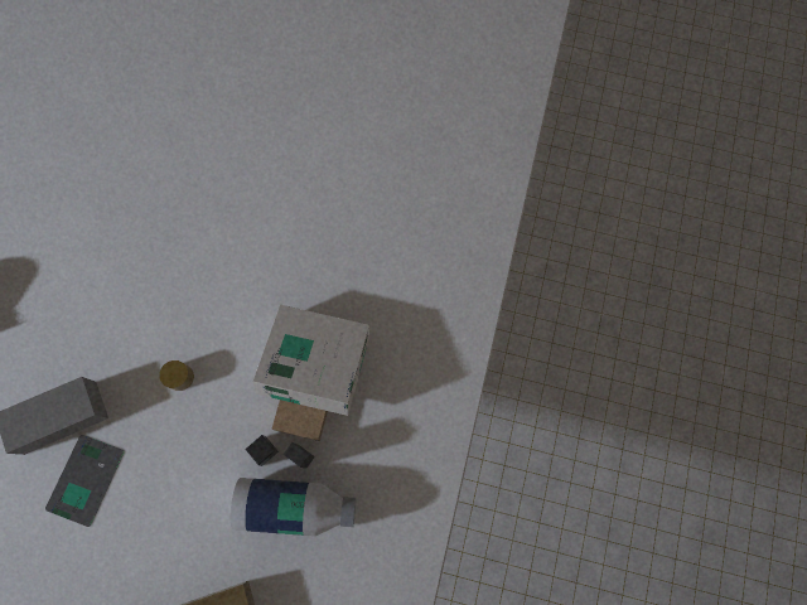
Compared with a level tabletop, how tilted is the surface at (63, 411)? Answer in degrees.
0
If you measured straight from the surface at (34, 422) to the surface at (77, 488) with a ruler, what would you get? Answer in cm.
8
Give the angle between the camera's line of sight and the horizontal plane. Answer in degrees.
75
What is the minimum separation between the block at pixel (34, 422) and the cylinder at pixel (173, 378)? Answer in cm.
7
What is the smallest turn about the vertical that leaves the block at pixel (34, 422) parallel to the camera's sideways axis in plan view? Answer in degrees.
25
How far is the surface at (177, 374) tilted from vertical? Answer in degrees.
90
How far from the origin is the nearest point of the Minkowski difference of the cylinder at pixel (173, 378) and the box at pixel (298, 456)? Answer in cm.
14
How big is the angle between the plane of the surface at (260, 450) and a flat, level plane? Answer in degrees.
1
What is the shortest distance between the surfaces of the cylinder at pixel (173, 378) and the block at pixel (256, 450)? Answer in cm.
10
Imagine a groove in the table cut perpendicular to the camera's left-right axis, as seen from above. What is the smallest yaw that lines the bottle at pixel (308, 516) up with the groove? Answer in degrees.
89
